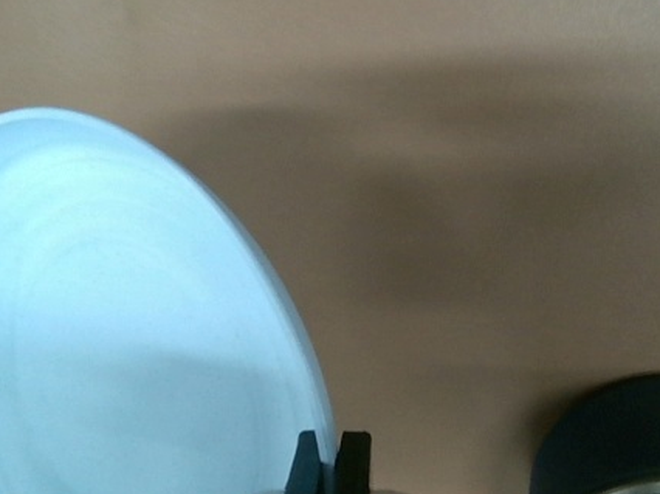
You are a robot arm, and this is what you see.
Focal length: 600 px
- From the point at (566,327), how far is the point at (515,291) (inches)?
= 1.3
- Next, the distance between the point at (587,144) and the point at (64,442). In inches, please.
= 10.0
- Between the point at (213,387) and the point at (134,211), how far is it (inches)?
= 2.4
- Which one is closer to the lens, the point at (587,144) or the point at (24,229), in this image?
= point at (24,229)
